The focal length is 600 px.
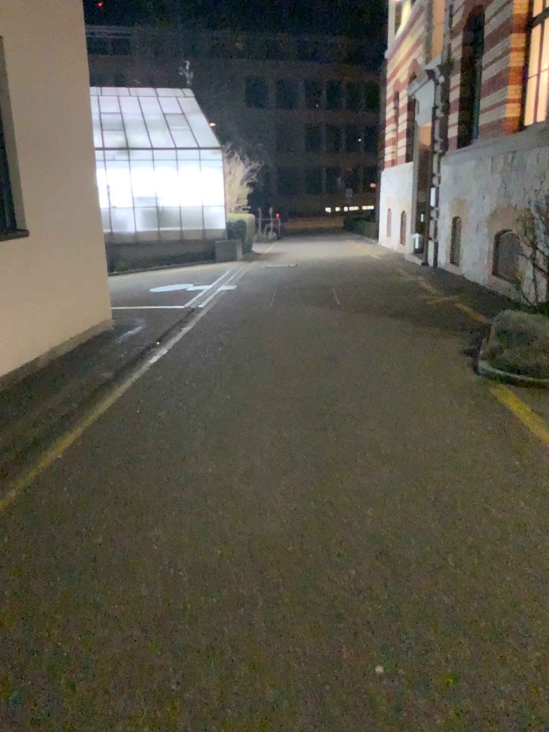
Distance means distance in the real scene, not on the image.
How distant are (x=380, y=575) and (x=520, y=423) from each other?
2.08 m

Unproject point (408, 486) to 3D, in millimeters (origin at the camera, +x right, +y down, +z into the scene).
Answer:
(745, 704, 3320)

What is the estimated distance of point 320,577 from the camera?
253 centimetres

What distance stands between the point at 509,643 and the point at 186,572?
51.4 inches

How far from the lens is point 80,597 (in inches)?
97.4

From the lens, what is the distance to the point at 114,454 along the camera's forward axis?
3963mm

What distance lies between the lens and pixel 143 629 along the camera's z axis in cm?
226

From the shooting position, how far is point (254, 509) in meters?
3.15

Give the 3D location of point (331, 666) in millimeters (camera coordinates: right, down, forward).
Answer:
(197, 1042, 2043)

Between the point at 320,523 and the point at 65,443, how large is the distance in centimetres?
208

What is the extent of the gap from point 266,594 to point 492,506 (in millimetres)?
1312

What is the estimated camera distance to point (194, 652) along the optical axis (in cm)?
214

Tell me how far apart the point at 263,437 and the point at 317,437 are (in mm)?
372

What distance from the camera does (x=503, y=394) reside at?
4.70 metres

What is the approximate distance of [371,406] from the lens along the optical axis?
4645 millimetres

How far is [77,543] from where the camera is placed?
2895 mm

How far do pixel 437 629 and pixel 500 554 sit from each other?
23.6 inches

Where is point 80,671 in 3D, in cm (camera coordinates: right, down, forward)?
(-66, 107, 206)
